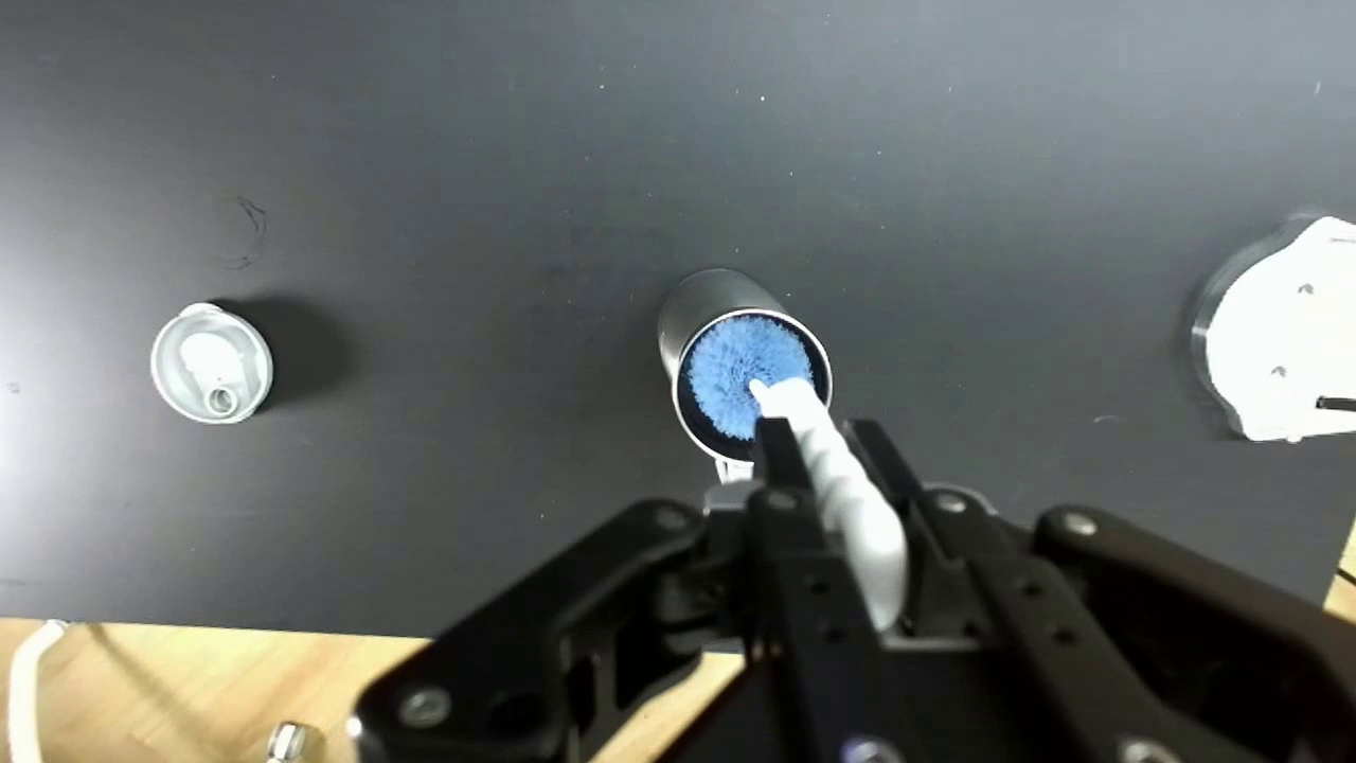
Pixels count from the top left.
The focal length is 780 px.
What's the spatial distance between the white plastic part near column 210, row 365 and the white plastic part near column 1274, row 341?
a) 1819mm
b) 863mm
b) 863mm
